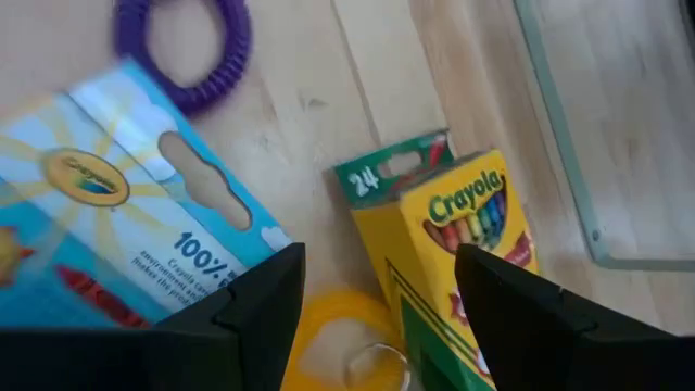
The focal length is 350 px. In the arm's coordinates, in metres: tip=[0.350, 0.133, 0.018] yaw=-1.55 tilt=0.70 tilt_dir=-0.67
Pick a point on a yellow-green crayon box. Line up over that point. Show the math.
Yellow-green crayon box: pixel (438, 206)
Going straight down, the gripper lands at: (334, 256)
Error right in the image ~ 0.020 m
Error up in the image ~ 0.016 m
Image right, in the arm's axes = (cos(yaw), sin(yaw)) = (cos(-1.55), sin(-1.55)) = (0.021, -1.000)
Image up, in the arm's axes = (-sin(yaw), cos(yaw)) = (1.000, 0.021)
Move = error right * image right + error up * image up = 0.020 * (0.021, -1.000) + 0.016 * (1.000, 0.021) = (0.016, -0.020) m
New position = tip + move = (0.350, 0.133) + (0.016, -0.020) = (0.366, 0.113) m
Distance to move = sqrt(0.016**2 + (-0.020)**2) = 0.026 m
Lined up to begin with (within 0.02 m)? 0.026 >= 0.02, so no
